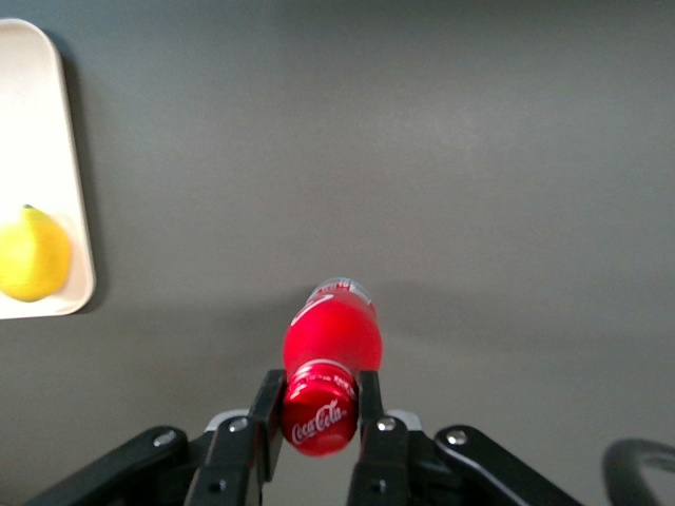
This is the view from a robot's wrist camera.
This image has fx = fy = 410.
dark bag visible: 0
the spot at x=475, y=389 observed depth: 39.5cm
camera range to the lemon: 33.6cm
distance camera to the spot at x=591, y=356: 38.9cm
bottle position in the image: x=331, y=337
